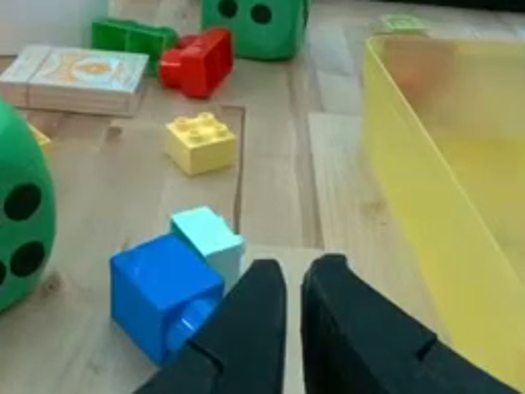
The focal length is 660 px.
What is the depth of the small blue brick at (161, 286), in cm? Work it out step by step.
Actual size ≈ 4.2 cm
Endpoints: (122, 325), (195, 253)
Apparent size = √((195 − 122)² + (325 − 253)²) = 103 px
Depth = focal length × actual size ÷ apparent size = 660 × 4.2 ÷ 103 = 26.9 cm
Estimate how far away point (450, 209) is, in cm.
27.8
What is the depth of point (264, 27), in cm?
52.4
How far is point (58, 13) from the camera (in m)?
0.50
